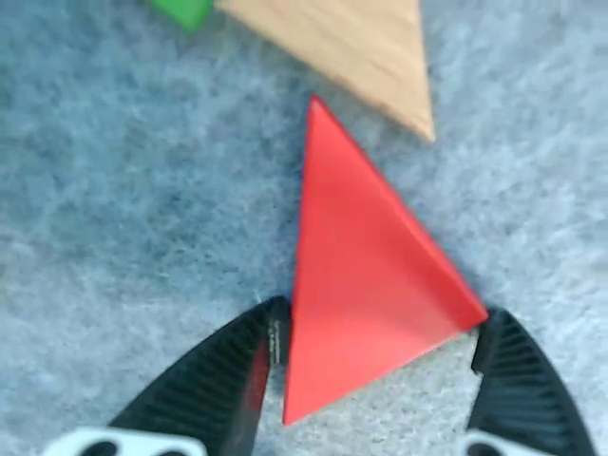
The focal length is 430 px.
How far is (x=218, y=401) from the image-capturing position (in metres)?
0.09

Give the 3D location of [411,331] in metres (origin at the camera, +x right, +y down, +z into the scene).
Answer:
(0.025, 0.026, 0.110)

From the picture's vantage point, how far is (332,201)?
0.309ft

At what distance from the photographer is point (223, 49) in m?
0.09

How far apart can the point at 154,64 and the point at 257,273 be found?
0.179 feet

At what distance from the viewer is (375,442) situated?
14.2cm

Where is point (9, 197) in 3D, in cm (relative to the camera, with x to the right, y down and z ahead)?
(-7.4, -0.8, 10.4)

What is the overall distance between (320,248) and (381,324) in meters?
0.03

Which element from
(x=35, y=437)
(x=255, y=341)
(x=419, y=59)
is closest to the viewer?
(x=419, y=59)

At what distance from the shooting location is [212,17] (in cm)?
8.4

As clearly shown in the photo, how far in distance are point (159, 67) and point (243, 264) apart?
0.164ft

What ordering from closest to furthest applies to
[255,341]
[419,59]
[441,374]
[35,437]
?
[419,59] → [255,341] → [441,374] → [35,437]

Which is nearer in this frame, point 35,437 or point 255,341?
point 255,341

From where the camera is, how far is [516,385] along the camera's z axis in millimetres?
88

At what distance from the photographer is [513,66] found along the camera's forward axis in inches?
3.39

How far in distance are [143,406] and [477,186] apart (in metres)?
0.08

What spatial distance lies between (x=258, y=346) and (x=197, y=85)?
0.06m

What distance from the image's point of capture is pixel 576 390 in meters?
0.13

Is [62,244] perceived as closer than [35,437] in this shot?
Yes

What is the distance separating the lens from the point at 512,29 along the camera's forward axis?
83mm

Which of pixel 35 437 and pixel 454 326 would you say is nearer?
pixel 454 326

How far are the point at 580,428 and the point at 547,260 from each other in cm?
4.2

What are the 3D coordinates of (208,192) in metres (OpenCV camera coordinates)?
(-0.025, -0.009, 0.102)
